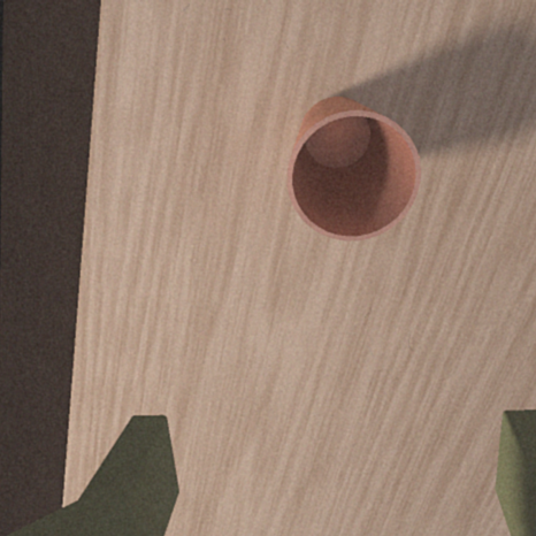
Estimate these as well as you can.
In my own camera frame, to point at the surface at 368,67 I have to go up.
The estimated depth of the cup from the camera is 43 cm.
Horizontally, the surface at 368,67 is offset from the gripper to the right.
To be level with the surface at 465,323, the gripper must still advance 35 cm.
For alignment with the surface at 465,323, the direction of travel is right.
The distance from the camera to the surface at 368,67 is 41 cm.
